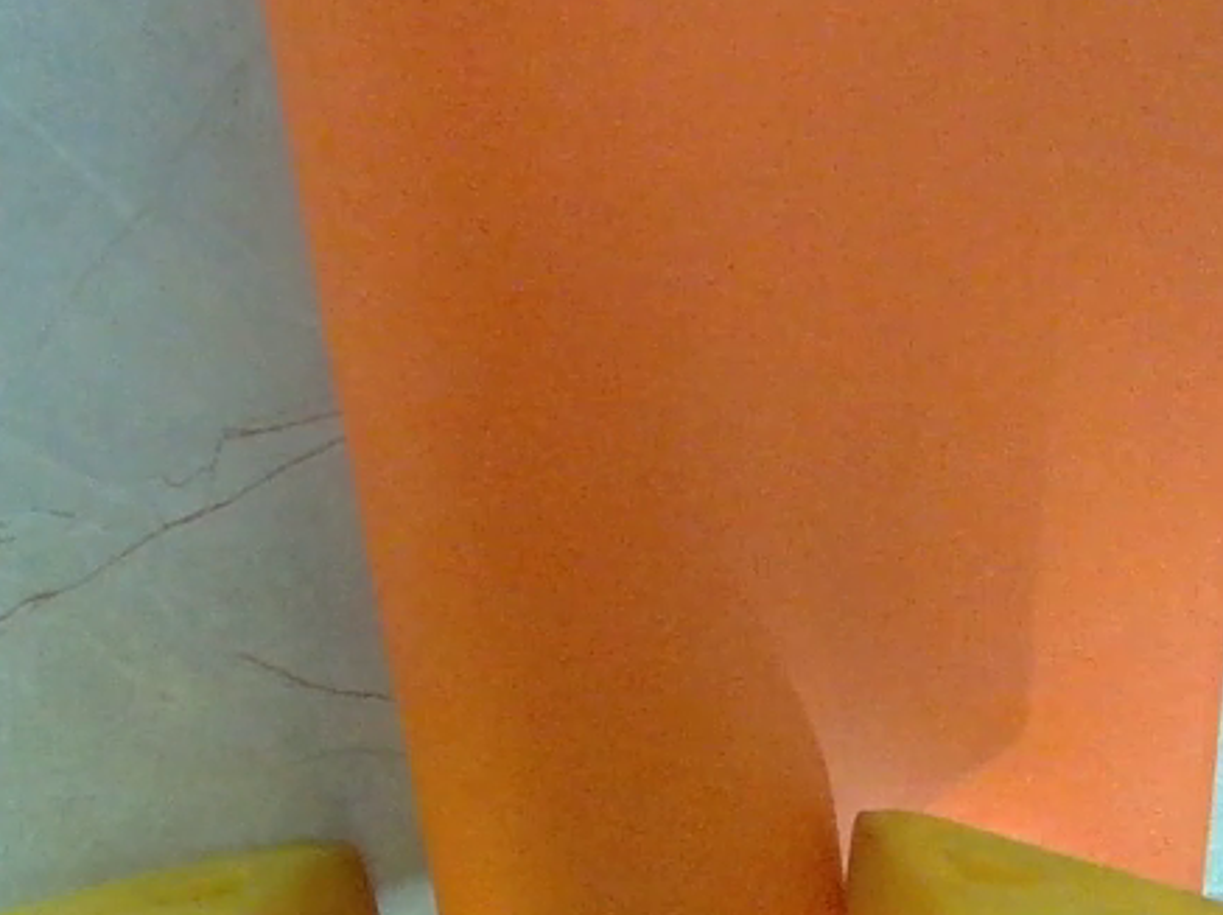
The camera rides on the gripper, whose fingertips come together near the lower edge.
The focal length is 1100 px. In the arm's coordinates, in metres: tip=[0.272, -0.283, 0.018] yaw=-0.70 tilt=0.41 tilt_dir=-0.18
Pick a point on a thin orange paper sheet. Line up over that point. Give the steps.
Thin orange paper sheet: at (787, 152)
Where the gripper would land: (582, 870)
Error right in the image ≈ 0.016 m
Error up in the image ≈ 0.058 m
Image right, in the arm's axes = (cos(yaw), sin(yaw)) = (cos(-0.70), sin(-0.70)) = (0.765, -0.644)
Image up, in the arm's axes = (-sin(yaw), cos(yaw)) = (0.644, 0.765)
Move = error right × image right + error up × image up = 0.016 × (0.765, -0.644) + 0.058 × (0.644, 0.765) = (0.050, 0.034) m
Target = tip + move = (0.272, -0.283) + (0.050, 0.034) = (0.322, -0.249) m
Length of the move = √(0.050² + 0.034²) = 0.060 m
Already lined up (within 0.02 m)? 0.060 ≥ 0.02, so no
